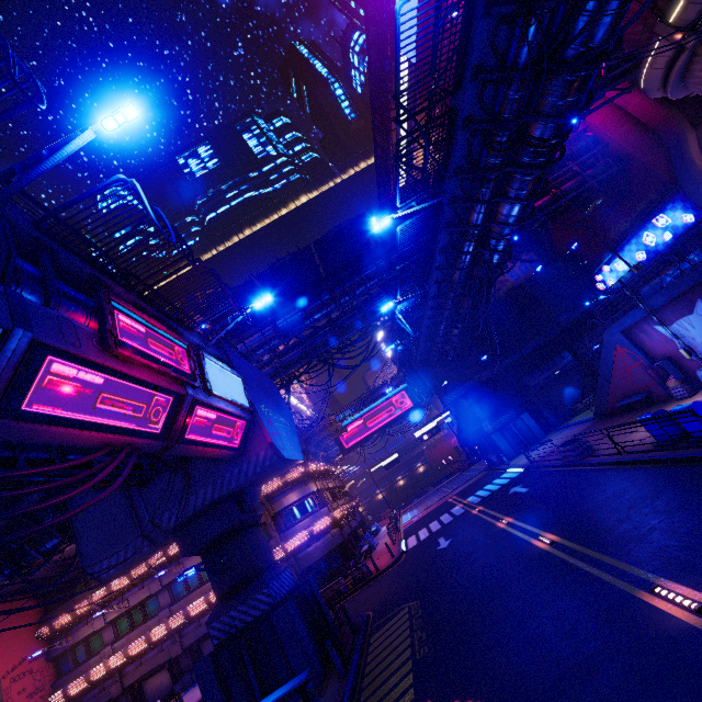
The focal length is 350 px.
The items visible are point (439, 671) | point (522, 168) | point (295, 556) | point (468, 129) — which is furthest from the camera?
point (295, 556)

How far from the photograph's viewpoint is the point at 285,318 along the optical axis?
2628 centimetres

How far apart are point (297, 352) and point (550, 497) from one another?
17389 millimetres

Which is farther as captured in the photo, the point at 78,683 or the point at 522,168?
the point at 78,683

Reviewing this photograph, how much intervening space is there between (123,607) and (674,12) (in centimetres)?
4751

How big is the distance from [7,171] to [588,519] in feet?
59.3

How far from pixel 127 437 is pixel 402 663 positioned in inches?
405

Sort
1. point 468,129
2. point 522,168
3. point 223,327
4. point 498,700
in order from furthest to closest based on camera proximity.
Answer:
1. point 223,327
2. point 522,168
3. point 468,129
4. point 498,700

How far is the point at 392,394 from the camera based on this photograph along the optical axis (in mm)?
54438

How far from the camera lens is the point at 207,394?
37.3 feet

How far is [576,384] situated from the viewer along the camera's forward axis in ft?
109

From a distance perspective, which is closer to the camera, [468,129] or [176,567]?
[468,129]

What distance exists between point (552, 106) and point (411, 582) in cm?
2014

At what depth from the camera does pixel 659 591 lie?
270 inches

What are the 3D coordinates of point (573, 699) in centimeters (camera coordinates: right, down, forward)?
(375, 588, 593)

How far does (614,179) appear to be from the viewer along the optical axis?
1135 inches

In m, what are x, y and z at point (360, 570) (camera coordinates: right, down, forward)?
(0.62, 14.57, 23.25)

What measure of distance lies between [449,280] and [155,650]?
3477 cm

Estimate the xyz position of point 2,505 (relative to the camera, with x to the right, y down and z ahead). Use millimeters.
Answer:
(-16170, 7155, 16297)

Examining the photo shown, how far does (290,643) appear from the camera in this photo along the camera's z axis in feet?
41.4

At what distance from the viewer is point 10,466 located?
31.5 ft

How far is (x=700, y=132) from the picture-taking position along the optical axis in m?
24.3

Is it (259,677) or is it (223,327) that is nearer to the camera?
(259,677)
